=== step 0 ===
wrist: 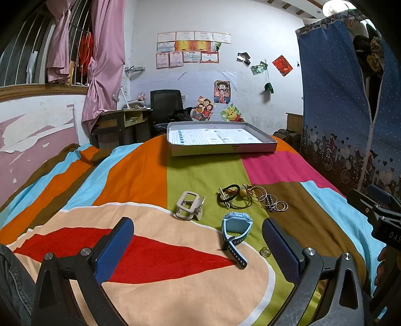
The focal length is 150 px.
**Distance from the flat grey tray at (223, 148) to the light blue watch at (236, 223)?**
It comes to 22.8 cm.

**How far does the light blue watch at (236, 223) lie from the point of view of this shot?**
About 26.5 cm.

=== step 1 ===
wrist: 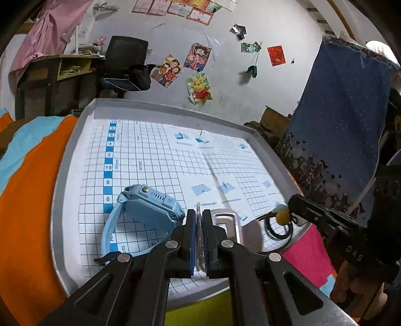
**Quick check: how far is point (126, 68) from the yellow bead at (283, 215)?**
Roughly 157.6 cm in a straight line.

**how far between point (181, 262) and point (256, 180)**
approx 22.6 cm

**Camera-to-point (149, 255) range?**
It's 6.8 cm away.

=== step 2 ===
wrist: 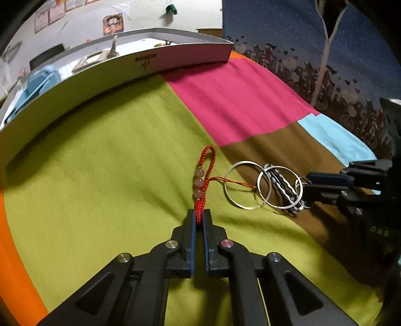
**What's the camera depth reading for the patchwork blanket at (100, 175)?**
Around 10.7 cm.

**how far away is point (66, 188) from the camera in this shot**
Depth: 9.3 cm.

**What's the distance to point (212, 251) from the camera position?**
I'd estimate 7.2 cm.

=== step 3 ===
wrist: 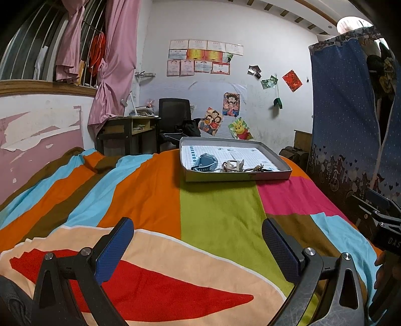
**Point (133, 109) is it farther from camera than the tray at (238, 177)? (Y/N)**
Y

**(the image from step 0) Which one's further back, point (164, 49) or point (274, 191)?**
Point (164, 49), by depth.

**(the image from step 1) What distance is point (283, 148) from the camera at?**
Looks like 105.8 cm.

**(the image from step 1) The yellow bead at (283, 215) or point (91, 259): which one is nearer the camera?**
The closer one is point (91, 259).

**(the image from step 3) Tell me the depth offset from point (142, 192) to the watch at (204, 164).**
6.7 cm behind.

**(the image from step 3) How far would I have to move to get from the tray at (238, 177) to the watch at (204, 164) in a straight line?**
Roughly 10.5 cm in a straight line.

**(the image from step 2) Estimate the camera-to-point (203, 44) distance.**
14.1 cm from the camera.

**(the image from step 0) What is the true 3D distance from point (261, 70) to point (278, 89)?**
Around 41.7 cm, point to point.

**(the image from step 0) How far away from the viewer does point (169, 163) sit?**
The depth is 42.9 cm.

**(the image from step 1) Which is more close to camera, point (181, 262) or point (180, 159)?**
Closer: point (181, 262)

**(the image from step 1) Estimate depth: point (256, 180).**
I'd estimate 26.2 cm.

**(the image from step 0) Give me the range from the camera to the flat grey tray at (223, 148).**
Somewhere near 42.5 cm.

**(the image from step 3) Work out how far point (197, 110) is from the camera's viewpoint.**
The depth is 216.3 cm.

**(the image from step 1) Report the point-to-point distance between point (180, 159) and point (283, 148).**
My estimate is 110.7 cm.

